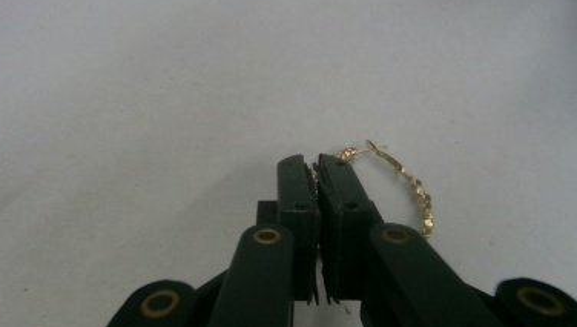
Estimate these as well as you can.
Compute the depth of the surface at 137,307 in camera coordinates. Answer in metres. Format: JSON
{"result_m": 0.054}
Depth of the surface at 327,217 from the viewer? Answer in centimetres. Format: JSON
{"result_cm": 8.2}
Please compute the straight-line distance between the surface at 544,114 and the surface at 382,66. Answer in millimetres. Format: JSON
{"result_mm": 68}
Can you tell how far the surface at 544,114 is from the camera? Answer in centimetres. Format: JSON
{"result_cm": 13.8}
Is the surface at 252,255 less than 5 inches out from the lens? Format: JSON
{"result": true}
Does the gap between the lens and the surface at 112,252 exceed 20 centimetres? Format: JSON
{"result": false}
